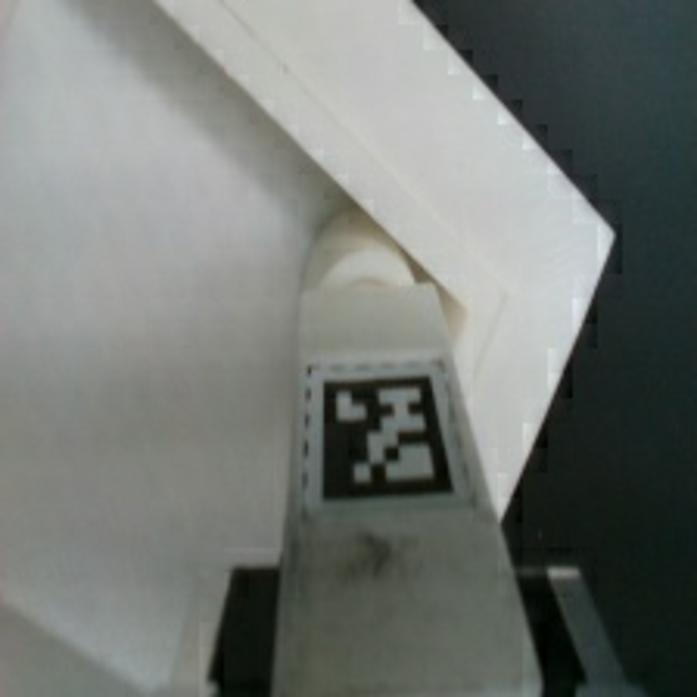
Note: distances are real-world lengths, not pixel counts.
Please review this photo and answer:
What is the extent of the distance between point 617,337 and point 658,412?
0.078ft

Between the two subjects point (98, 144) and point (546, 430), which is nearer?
point (98, 144)

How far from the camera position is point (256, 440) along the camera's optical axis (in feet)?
0.51

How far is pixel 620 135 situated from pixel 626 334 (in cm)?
3.7

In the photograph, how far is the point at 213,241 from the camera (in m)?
0.14

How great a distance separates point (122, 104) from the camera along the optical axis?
13.3 cm

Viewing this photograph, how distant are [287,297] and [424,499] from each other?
0.09 meters

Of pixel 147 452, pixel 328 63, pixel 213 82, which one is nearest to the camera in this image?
pixel 328 63

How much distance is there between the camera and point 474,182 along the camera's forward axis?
0.388 feet

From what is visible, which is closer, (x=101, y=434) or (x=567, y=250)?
(x=567, y=250)

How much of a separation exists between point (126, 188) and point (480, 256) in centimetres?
9.7

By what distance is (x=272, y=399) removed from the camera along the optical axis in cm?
15.4

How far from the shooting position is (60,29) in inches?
5.02

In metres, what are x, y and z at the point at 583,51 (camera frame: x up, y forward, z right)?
(0.047, 0.142, 0.066)

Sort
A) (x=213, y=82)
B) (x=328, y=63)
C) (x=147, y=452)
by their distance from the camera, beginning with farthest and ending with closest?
(x=147, y=452) → (x=213, y=82) → (x=328, y=63)

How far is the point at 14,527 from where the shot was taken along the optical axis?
0.15 m

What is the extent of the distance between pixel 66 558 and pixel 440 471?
0.14 m

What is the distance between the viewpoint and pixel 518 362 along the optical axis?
12.9 centimetres

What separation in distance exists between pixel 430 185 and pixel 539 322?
0.04 meters

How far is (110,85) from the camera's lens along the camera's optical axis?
13.1cm

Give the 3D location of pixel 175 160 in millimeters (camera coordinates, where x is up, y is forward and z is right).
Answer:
(29, 137, -49)

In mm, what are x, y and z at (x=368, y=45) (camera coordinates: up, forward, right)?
(37, 110, 3)

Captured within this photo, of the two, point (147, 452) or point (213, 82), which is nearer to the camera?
point (213, 82)
